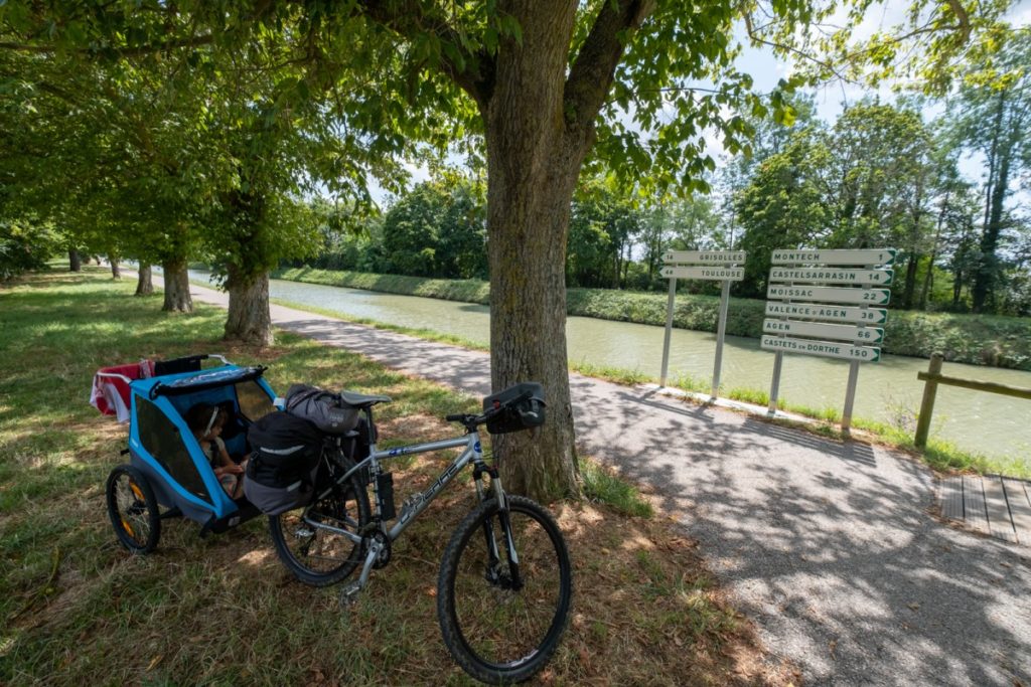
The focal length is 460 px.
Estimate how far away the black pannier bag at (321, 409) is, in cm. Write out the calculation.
Edge pixels: (284, 398), (358, 420)
Real size ≈ 37.0 cm
Size in the image = √((358 − 284)² + (420 − 398)²) = 77 px
Distance from the camera = focal length × real size / size in the image = 460 × 37.0 / 77 = 221.0 cm
